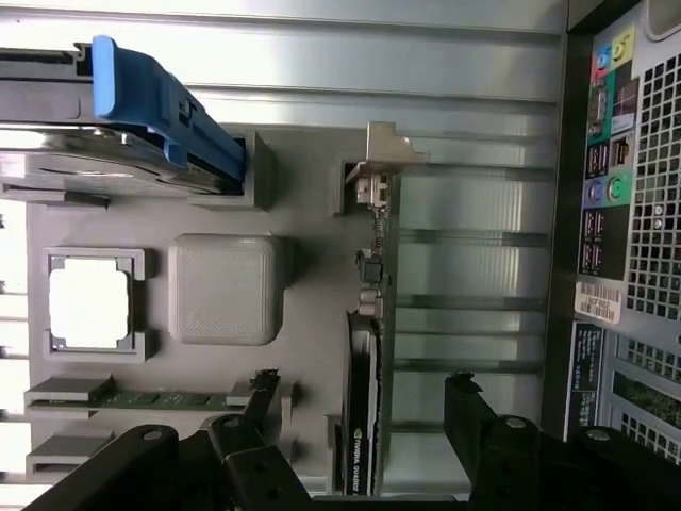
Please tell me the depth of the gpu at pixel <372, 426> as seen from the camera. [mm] 177 millimeters.
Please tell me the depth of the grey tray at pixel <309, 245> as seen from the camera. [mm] 248 millimeters.
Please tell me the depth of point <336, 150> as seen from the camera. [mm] 245 millimeters.
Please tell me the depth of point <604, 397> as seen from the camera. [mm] 240 millimeters.
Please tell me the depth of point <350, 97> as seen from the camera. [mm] 246 millimeters.
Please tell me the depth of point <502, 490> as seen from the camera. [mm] 74 millimeters.
